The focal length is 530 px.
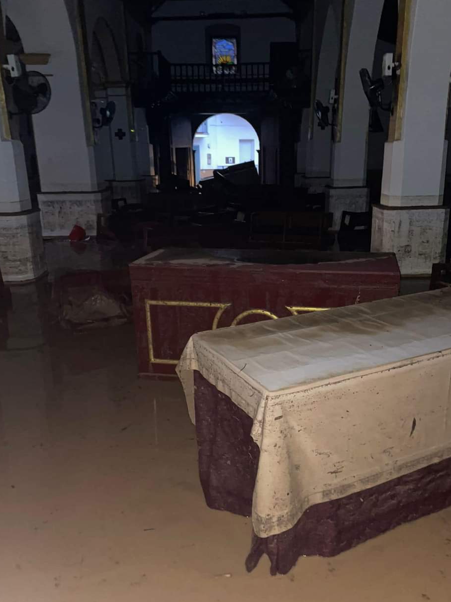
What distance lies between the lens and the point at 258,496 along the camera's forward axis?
79.8 inches

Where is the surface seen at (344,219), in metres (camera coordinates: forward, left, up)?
(9.34, -2.12, 1.45)

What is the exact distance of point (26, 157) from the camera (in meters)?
15.9

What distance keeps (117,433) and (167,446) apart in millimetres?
374

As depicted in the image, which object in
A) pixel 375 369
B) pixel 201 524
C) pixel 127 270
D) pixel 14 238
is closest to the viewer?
pixel 375 369

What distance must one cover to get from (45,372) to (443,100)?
545cm

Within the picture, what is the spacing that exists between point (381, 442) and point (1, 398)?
2.87 m

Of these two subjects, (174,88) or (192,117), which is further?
(192,117)

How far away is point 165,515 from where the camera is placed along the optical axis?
264 centimetres

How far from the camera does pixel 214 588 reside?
2173 millimetres

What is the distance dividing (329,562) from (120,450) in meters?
1.46

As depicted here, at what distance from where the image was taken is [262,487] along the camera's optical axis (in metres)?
2.01

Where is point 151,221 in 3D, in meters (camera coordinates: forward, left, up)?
(10.31, 1.43, 1.54)

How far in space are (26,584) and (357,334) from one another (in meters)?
1.86

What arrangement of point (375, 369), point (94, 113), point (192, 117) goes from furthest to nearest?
point (192, 117) > point (94, 113) > point (375, 369)

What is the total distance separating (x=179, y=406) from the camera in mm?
3762

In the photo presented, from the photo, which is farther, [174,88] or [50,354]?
[174,88]

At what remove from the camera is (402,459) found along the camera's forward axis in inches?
91.7

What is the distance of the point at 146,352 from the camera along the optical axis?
4.13 meters

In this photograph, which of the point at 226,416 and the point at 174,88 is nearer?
the point at 226,416

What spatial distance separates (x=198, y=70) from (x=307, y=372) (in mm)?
18933

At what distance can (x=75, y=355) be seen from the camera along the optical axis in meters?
4.71

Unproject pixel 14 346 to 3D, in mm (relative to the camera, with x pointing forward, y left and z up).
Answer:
(4953, 1967, -428)
